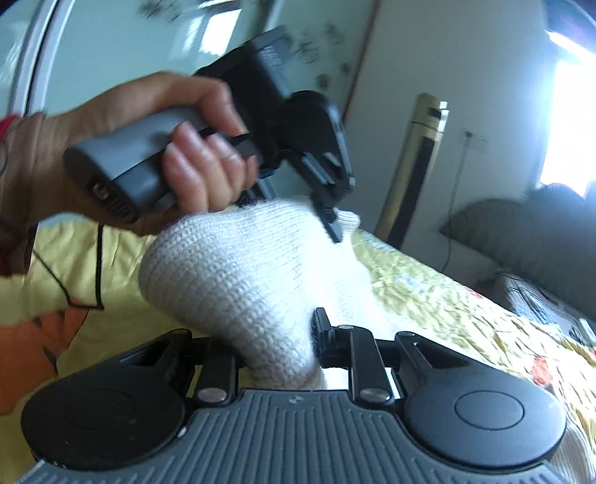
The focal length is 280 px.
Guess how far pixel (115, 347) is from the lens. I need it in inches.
8.6 in.

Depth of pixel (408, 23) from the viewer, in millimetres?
1111 mm.

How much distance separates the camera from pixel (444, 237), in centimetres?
127.6 cm.

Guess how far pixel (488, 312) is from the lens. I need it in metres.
0.576 m.

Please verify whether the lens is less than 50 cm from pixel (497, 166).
No.

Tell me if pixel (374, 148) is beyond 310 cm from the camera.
No.

